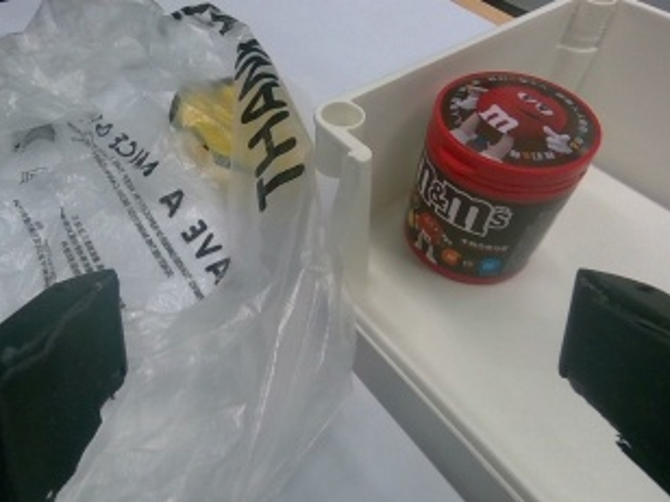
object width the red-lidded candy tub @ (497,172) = 2.3 in
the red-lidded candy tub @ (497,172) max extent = 3.7 in
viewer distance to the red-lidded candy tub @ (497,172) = 6.8 in
